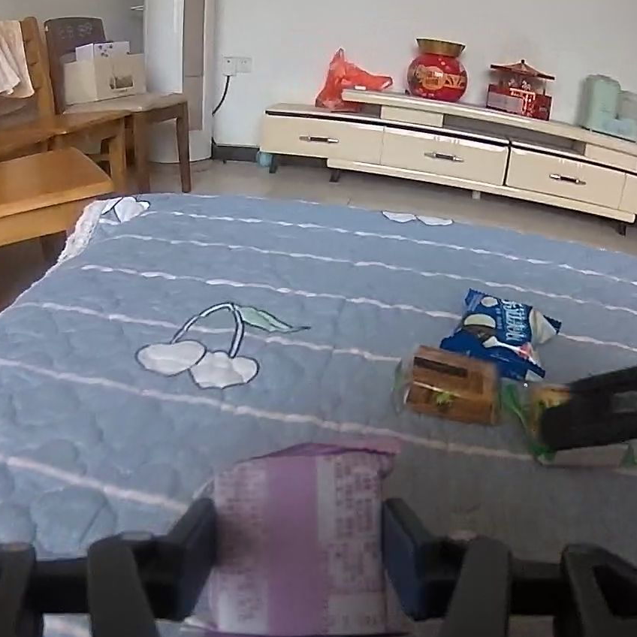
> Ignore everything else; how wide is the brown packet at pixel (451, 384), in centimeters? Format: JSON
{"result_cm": 5.1}
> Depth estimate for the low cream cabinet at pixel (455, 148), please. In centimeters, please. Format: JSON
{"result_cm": 243.3}
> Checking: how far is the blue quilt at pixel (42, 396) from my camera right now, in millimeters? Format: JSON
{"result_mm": 287}
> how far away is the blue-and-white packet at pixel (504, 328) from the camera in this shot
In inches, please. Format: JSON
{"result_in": 12.3}
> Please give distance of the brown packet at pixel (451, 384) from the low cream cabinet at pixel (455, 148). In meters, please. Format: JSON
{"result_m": 2.493}
